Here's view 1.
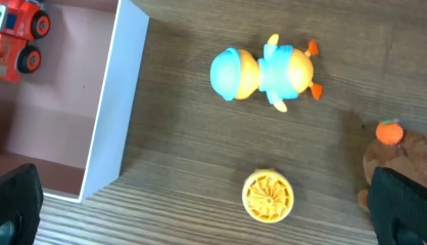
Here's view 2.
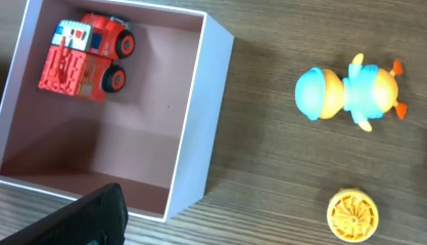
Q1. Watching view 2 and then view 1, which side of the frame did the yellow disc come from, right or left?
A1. right

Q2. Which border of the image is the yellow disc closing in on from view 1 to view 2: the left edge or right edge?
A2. right edge

